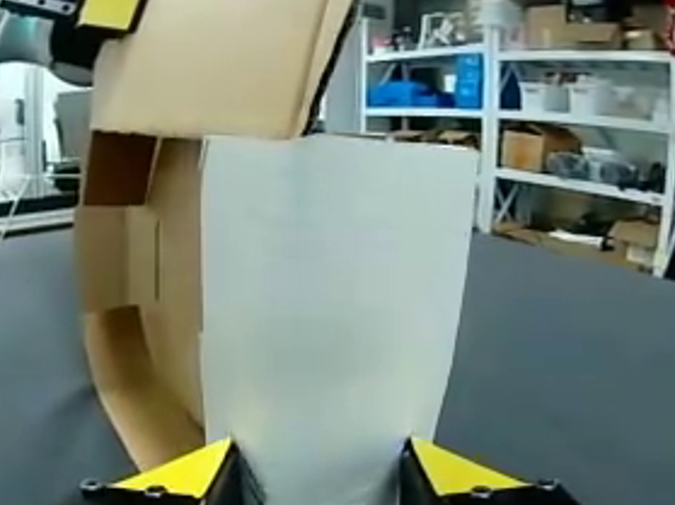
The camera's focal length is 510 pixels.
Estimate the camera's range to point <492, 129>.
Maybe 292cm.
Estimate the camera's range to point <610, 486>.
Maybe 18cm.
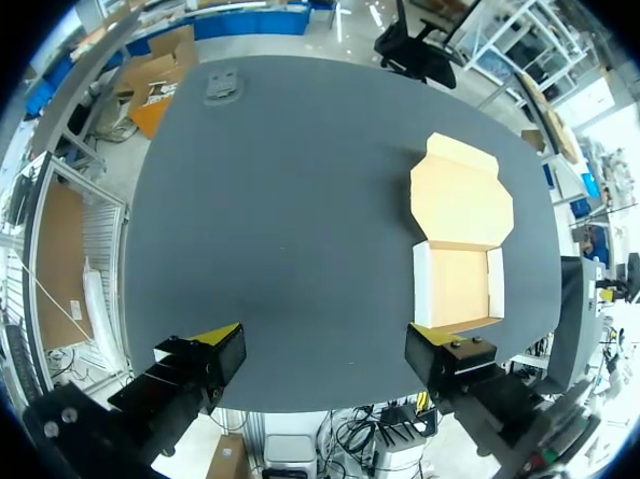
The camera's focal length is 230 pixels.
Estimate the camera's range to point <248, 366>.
Maybe 28cm.
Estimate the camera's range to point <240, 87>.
Maybe 36cm.
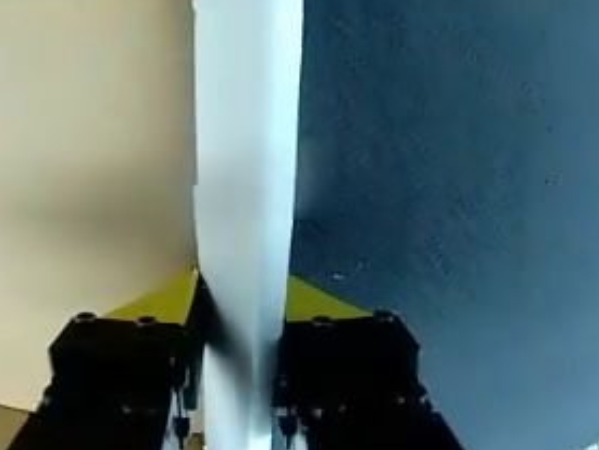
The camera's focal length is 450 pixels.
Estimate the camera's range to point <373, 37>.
Maybe 9cm.
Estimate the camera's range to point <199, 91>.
Maybe 9cm.
